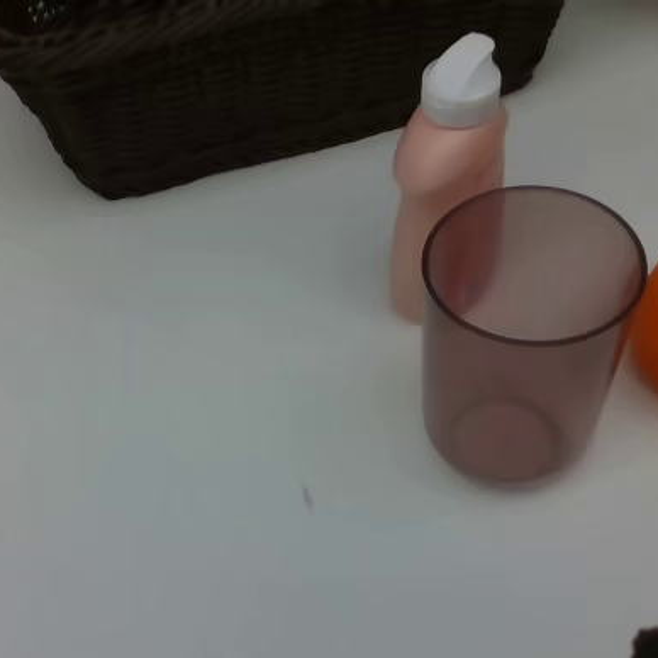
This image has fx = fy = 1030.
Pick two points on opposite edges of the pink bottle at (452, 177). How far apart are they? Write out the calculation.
True size ≈ 4.5 cm
Edge pixels: (395, 175), (503, 180)
Size in the image = √((503 - 395)² + (180 - 175)²) = 108 px
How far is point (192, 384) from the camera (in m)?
0.44
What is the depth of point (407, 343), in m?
0.45
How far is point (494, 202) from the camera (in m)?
0.36
